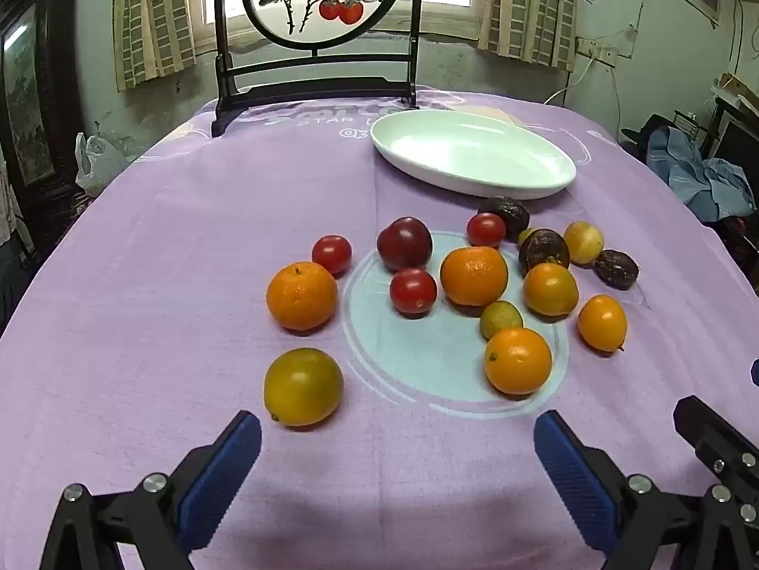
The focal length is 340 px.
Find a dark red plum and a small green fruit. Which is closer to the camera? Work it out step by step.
Dark red plum: pixel (404, 242), depth ≈ 21.6 cm
Small green fruit: pixel (500, 318), depth ≈ 19.1 cm
Compare the depths: 19.1 < 21.6
Closer to the camera: small green fruit
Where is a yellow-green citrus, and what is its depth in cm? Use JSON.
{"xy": [302, 385], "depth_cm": 14.5}
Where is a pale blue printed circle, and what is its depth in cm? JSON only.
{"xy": [440, 352], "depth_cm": 19.5}
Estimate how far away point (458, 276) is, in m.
0.200
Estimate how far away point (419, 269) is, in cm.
22.8
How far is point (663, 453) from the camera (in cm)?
15.0
